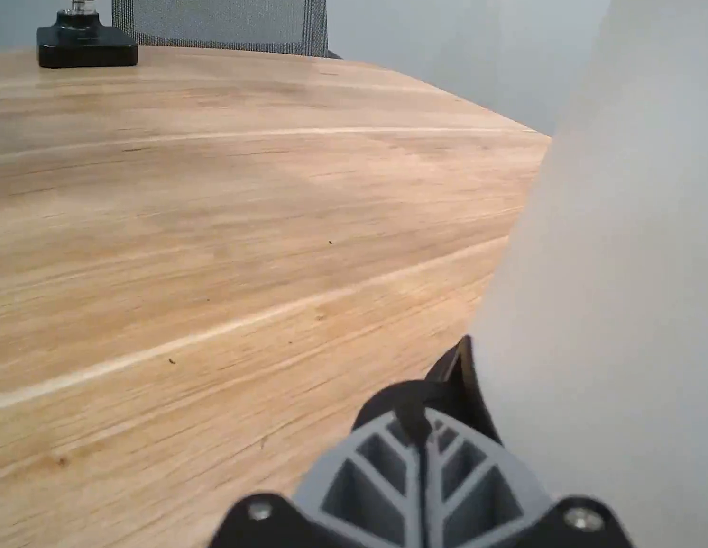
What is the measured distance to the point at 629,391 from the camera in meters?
0.076

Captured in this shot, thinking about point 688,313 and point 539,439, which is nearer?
point 688,313

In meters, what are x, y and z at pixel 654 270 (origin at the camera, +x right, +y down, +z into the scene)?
(0.051, -0.001, 0.071)

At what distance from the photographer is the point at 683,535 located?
0.066m

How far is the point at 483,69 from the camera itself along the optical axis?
2243 millimetres

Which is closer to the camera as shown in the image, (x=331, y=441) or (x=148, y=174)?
(x=331, y=441)

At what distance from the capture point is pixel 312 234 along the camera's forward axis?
0.267 meters

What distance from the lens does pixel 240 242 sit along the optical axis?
0.804ft

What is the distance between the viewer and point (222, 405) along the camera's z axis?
159 mm

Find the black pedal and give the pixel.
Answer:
(449, 379)

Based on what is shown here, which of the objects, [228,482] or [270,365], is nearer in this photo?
[228,482]

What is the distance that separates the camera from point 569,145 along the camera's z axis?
0.102 metres

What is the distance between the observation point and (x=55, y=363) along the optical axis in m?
0.159

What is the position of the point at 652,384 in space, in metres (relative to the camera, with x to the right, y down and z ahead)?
(0.051, 0.019, 0.071)

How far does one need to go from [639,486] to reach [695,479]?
1.1cm

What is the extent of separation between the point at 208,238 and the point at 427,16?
217.7 centimetres

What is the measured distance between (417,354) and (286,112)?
32.5cm

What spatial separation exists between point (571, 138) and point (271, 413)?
0.127m
